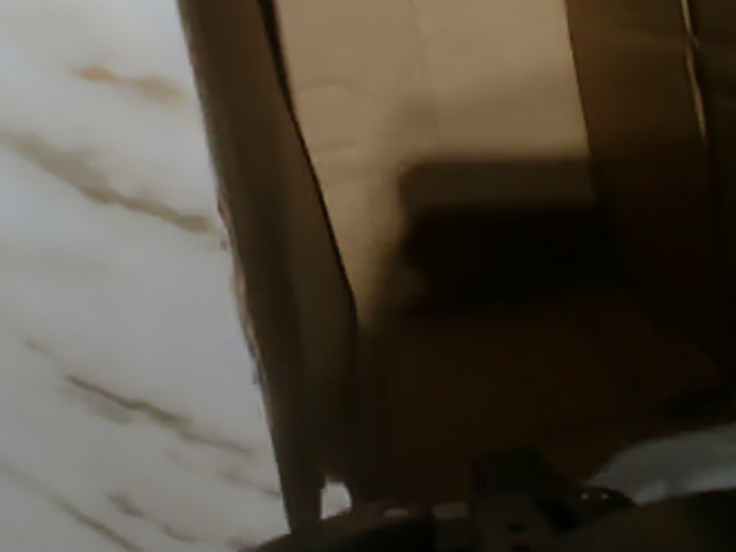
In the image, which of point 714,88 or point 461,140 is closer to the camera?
point 714,88

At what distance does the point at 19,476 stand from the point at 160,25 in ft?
0.689

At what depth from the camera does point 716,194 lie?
0.887 feet

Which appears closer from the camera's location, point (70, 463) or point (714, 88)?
point (714, 88)

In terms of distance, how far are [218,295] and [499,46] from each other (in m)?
0.154

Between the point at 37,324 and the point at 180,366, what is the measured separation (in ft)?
0.208

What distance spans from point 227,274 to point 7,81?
0.385 feet

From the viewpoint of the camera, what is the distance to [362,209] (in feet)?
1.355

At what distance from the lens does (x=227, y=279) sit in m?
0.427

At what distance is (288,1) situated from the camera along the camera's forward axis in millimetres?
387

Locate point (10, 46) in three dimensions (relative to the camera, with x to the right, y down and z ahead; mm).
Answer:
(-141, -91, 396)

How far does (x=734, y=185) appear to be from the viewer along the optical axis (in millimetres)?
256

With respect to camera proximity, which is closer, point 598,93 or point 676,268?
point 676,268

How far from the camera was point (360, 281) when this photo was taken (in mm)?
422

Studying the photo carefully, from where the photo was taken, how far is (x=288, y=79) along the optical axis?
15.60 inches

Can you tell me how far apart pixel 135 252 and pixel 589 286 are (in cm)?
18.9

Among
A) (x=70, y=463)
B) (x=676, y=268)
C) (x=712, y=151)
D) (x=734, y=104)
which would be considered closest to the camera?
(x=734, y=104)

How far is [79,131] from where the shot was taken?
1.334 feet

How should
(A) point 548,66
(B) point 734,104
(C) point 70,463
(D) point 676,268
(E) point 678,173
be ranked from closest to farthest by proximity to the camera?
(B) point 734,104
(E) point 678,173
(D) point 676,268
(A) point 548,66
(C) point 70,463

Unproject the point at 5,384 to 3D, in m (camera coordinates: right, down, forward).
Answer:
(-0.157, 0.047, 0.440)

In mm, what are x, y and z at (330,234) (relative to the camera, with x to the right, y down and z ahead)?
(-15, -17, 409)

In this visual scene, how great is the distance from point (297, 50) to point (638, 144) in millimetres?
138

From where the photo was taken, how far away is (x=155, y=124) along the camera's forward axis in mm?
406
